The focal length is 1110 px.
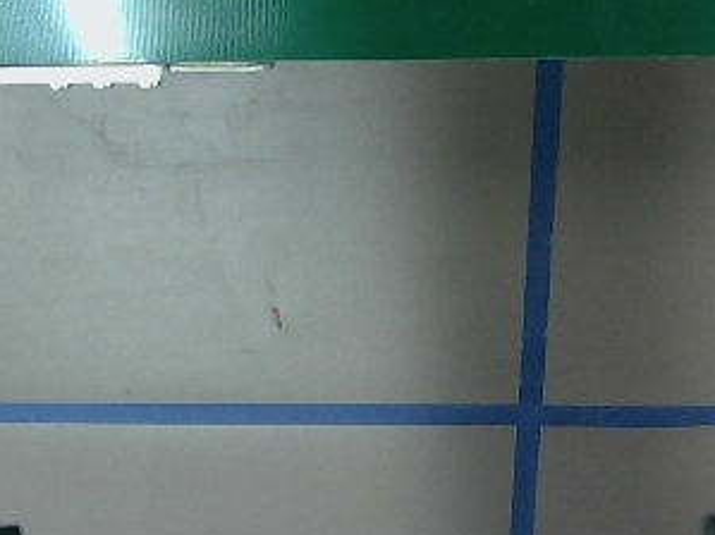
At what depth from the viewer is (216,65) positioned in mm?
340

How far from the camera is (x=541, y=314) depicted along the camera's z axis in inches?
17.84

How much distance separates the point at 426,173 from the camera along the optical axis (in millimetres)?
428

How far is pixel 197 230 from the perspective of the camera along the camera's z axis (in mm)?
436

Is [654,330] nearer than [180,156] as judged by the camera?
No

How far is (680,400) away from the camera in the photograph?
0.470 meters

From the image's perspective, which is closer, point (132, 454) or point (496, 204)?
point (496, 204)

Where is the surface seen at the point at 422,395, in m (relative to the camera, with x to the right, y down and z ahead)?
(0.026, 0.052, 0.467)

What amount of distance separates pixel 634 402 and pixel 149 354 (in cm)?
19.9

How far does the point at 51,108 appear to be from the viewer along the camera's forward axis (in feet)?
1.358

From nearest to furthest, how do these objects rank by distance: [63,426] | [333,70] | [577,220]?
[333,70] < [577,220] < [63,426]

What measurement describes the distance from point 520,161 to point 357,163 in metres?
0.062

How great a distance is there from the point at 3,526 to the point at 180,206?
0.172 metres

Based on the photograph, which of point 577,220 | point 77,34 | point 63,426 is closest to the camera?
point 77,34

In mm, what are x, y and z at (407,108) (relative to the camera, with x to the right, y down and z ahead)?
(19, -60, 418)

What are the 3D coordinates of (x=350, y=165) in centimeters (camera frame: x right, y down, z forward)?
(-0.3, -3.9, 42.7)

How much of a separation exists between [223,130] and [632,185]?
0.158 meters

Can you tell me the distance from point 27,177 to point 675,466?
0.956 feet

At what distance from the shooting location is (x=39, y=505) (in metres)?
0.487

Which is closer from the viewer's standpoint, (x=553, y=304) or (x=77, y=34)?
(x=77, y=34)

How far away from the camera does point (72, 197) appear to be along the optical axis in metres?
0.429

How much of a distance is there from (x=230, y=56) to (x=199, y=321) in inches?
5.76

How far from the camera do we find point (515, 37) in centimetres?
33.6
